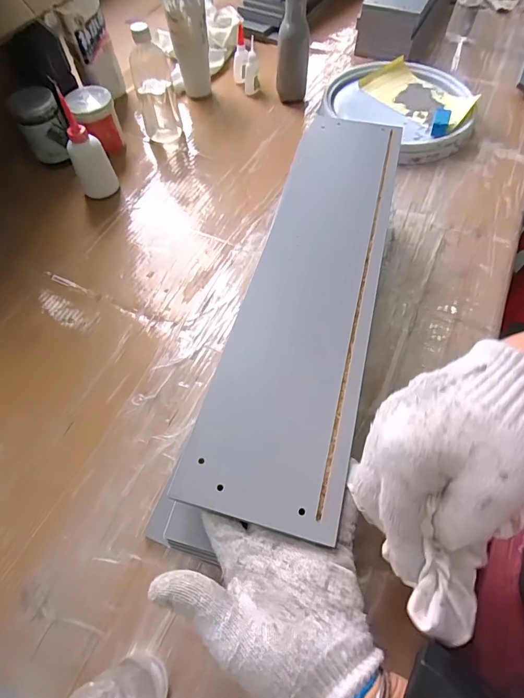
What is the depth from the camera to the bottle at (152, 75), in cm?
72.6
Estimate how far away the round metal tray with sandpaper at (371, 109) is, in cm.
79.1
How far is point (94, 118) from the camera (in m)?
0.698
